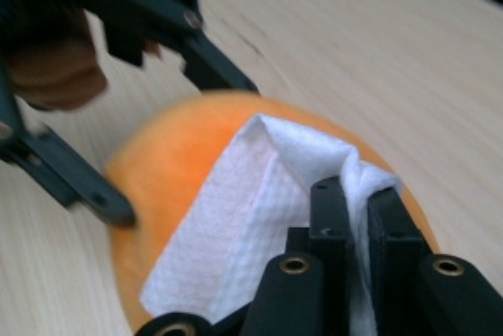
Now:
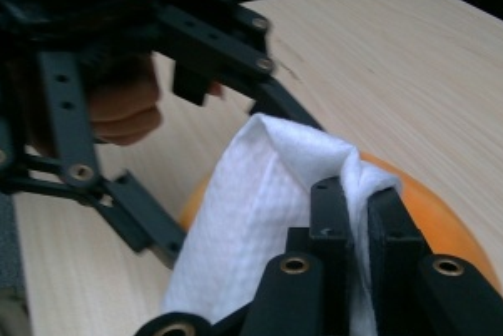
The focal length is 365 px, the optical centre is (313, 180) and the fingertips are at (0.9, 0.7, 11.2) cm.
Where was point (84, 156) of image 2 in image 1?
out of view
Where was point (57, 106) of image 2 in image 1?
out of view
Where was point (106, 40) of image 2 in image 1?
out of view
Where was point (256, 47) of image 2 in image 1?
[186, 4]
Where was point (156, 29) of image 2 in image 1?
out of view
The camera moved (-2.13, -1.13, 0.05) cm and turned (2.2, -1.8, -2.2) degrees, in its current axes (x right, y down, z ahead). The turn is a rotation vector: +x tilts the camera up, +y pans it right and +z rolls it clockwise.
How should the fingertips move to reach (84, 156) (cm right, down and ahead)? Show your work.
In image 1: out of view, so can't triangulate
Estimated depth ~ 11.6 cm
Right of the camera = (x - centre x) * depth / focal length = (84 - 313) * 11.6 / 365 = -7.3 cm
Down from the camera = (y - centre y) * depth / focal length = (156 - 180) * 11.6 / 365 = -0.8 cm
From the fingertips = (right, down, depth) - fingertips = (-7.3, -0.8, 11.6) - (0.9, 0.7, 11.2) = (-8.2, -1.5, 0.4) cm
Between the fingers? no
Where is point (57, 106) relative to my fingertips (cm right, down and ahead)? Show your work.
In image 1: out of view, so can't triangulate
Estimated depth ~ 12.0 cm
Right of the camera = (x - centre x) * depth / focal length = (57 - 313) * 12.0 / 365 = -8.4 cm
Down from the camera = (y - centre y) * depth / focal length = (106 - 180) * 12.0 / 365 = -2.4 cm
From the fingertips = (right, down, depth) - fingertips = (-8.4, -2.4, 12.0) - (0.9, 0.7, 11.2) = (-9.3, -3.1, 0.8) cm
Between the fingers? no
